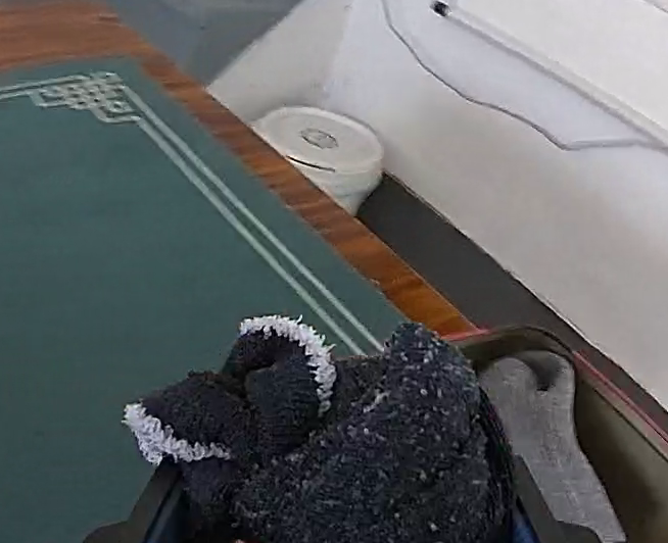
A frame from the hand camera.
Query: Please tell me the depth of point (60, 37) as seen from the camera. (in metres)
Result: Roughly 0.509m.
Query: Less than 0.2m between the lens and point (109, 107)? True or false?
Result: False.
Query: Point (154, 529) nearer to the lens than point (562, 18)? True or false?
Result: True.
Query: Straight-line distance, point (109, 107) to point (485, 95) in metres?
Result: Roughly 0.992m.
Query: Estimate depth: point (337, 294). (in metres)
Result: Roughly 0.323m.
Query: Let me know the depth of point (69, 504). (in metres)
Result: Roughly 0.196m.
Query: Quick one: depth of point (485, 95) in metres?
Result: Roughly 1.253m.
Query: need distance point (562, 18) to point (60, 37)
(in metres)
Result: Roughly 0.930m.
